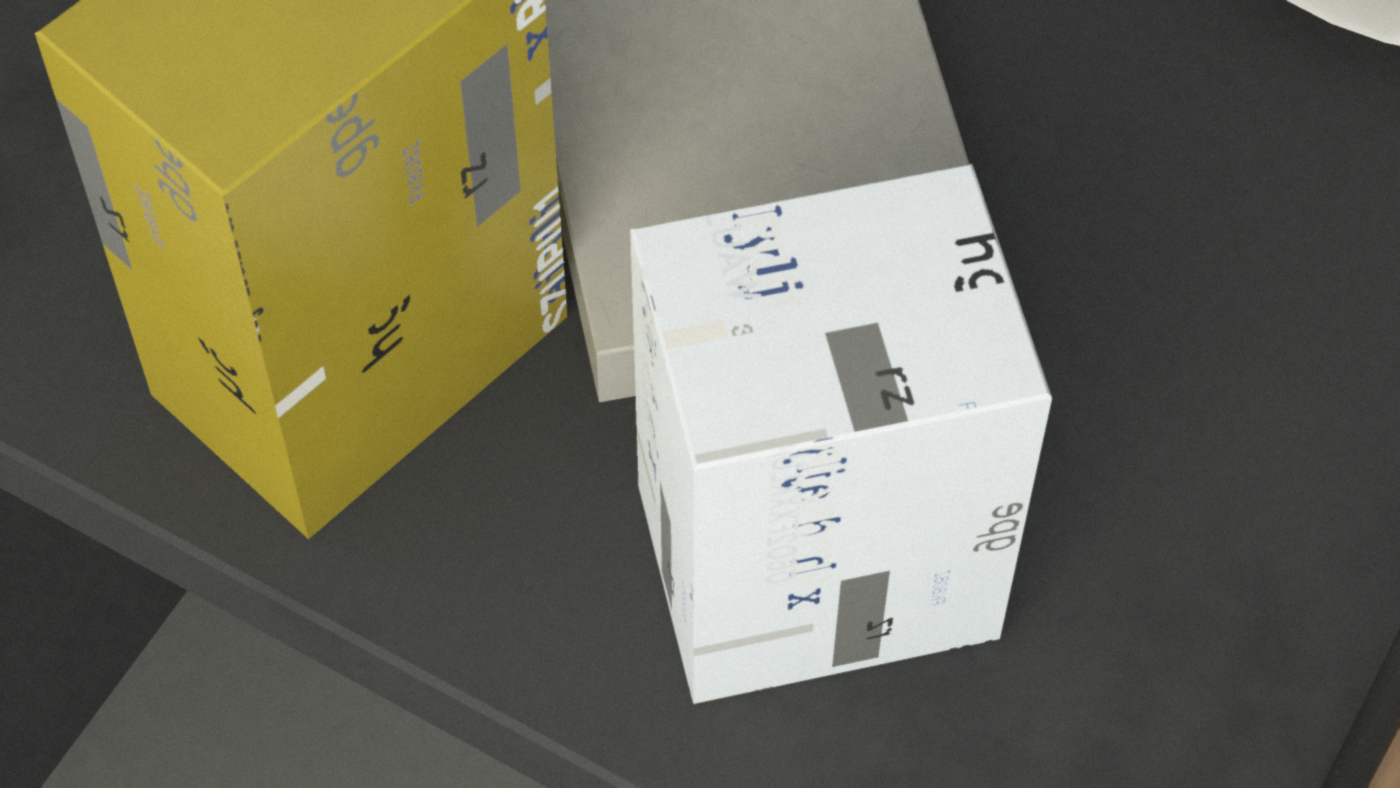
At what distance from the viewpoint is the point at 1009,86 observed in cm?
80.1

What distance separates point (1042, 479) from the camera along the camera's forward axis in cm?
73.7

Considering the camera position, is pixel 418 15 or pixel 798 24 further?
pixel 798 24

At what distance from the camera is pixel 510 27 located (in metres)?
0.640

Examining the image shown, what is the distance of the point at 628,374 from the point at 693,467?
5.50 inches

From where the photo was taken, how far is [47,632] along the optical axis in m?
1.329

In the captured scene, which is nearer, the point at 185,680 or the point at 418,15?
the point at 418,15

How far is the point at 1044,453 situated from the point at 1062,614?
46 millimetres

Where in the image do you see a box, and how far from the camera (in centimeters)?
(833, 428), 60.6 centimeters

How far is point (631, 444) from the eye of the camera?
29.22 inches

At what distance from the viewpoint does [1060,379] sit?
753mm

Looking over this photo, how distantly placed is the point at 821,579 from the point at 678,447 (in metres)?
0.059

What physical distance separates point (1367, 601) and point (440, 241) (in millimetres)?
250

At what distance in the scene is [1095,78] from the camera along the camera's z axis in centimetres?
80.2

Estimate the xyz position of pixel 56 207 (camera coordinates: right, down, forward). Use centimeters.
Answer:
(-17.6, -5.1, 77.9)

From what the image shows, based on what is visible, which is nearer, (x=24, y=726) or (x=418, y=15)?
(x=418, y=15)

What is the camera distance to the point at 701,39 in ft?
2.550

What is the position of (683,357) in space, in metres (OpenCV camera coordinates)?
(-0.004, -0.008, 0.614)
